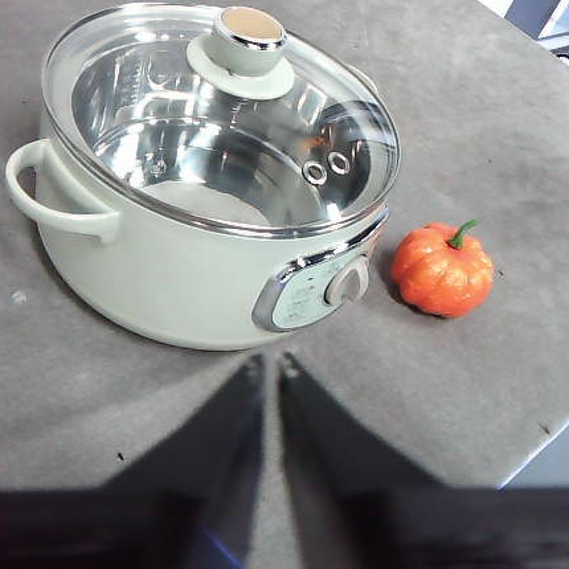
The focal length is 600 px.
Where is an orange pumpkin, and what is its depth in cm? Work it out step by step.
Position in the image: (442, 271)
Opposite edges: (424, 227), (460, 315)
Span in the image = √((460 - 424)² + (315 - 227)²) = 95 px
Actual span ≈ 7.9 cm
Distance from the camera = focal length · actual span / span in the image = 600 · 7.9 / 95 = 49.9 cm
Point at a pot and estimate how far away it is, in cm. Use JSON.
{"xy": [213, 159], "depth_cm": 50.6}
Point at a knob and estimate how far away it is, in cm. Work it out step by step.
Position in the image: (348, 285)
Opposite edges: (330, 303), (367, 265)
Span in the image = √((367 - 330)² + (303 - 265)²) = 53 px
Actual span ≈ 3.5 cm
Distance from the camera = focal length · actual span / span in the image = 600 · 3.5 / 53 = 39.6 cm
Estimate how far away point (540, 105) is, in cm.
82.4
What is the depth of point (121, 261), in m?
0.36
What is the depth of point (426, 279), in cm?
48.0
